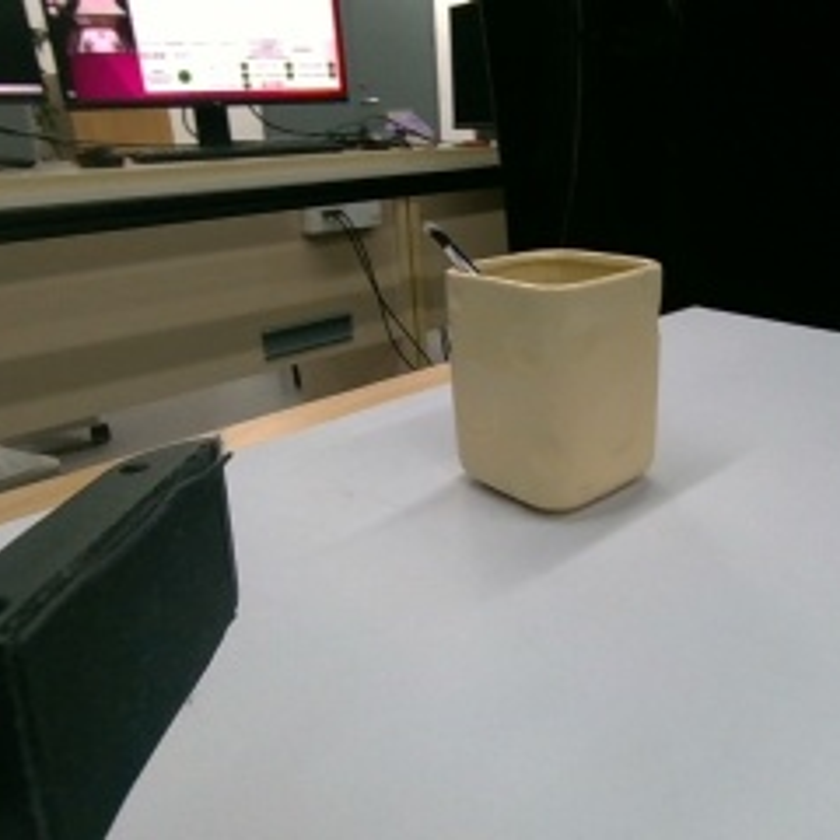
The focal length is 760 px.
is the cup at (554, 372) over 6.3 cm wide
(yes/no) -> Yes
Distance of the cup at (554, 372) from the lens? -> Roughly 32.6 cm
